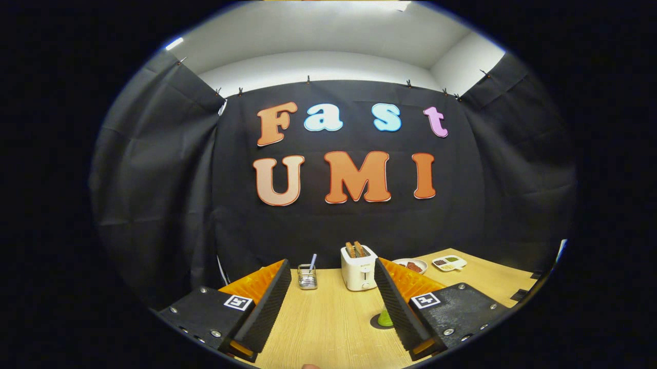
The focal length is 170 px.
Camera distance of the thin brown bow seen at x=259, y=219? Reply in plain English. The camera can't see the thin brown bow from here.
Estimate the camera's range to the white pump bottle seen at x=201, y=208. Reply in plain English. I don't see a white pump bottle.
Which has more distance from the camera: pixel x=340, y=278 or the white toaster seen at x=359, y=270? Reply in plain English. Depth comparison of the white toaster seen at x=359, y=270 and pixel x=340, y=278: the farther is pixel x=340, y=278.
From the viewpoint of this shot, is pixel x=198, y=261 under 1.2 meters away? Yes.
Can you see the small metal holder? Yes.
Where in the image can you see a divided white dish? x=449, y=263
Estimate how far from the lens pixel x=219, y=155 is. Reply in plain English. The depth at pixel x=219, y=155 is 0.904 meters.
